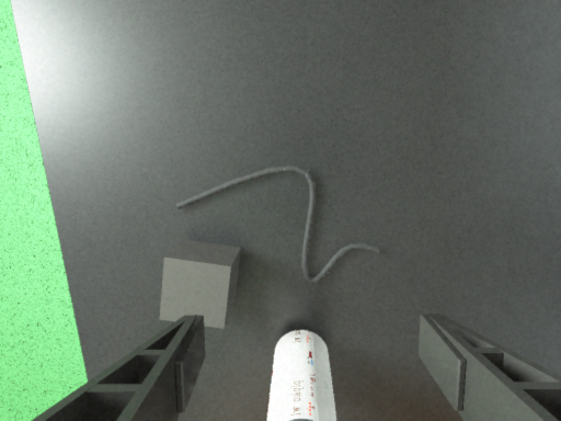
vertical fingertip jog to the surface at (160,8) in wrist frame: up 18cm
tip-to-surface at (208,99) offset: left 8cm, up 11cm, forward 24cm
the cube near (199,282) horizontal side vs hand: left
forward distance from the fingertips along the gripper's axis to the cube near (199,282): 19cm
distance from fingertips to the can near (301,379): 20cm
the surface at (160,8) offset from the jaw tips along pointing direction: 24cm
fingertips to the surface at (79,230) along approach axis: 25cm
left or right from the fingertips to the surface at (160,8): left
